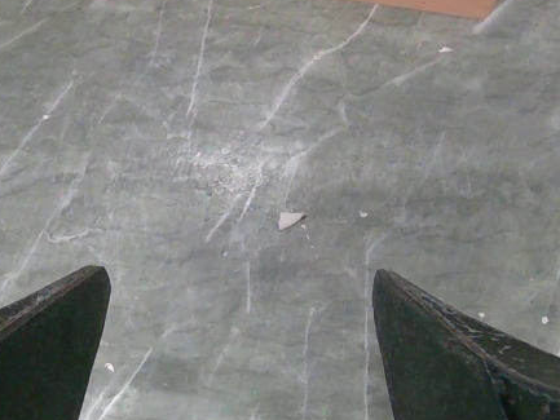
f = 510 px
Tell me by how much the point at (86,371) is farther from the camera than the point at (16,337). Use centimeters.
4.1 cm.
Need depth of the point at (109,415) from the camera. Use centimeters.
19.3 cm.
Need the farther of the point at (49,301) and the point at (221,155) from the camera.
The point at (221,155).
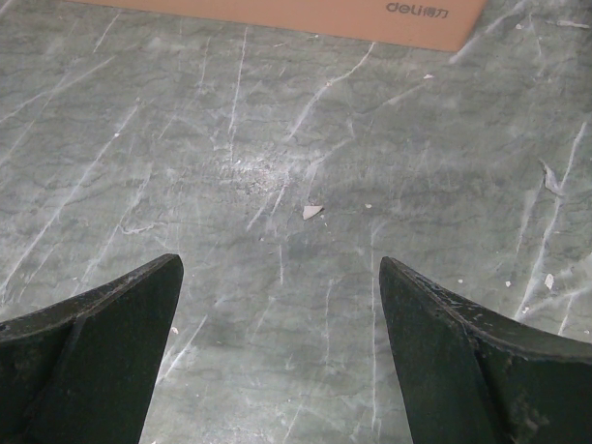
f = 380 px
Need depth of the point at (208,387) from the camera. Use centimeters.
18.6 cm.
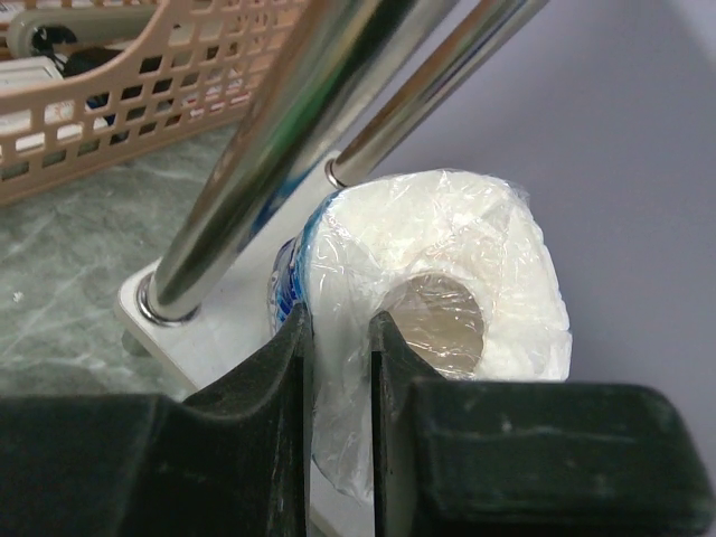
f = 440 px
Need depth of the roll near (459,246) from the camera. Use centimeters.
14.9 cm.
